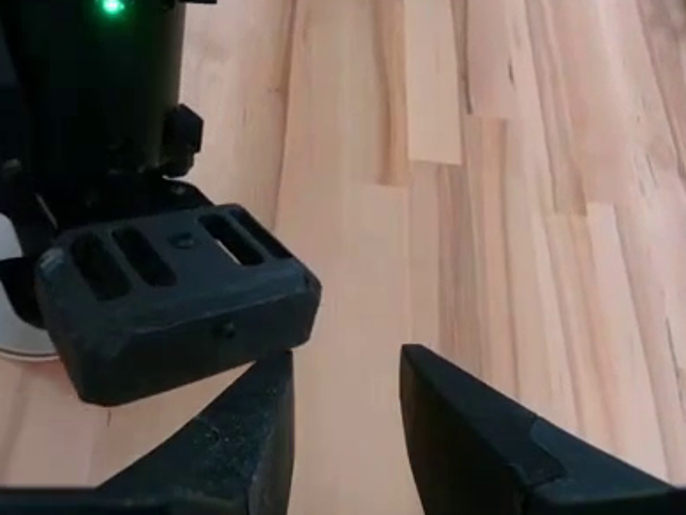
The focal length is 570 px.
<question>what depth is the spot at pixel (29,362) at
(in metres) Tell me briefly.</question>
<answer>Maybe 0.319 m.</answer>
<question>what depth is the spot at pixel (559,321) at
(in metres) Tell me briefly.</question>
<answer>Maybe 0.403 m.</answer>
<question>what depth is the spot at pixel (663,500) at
(in metres) Tell me briefly.</question>
<answer>Maybe 0.042 m.</answer>
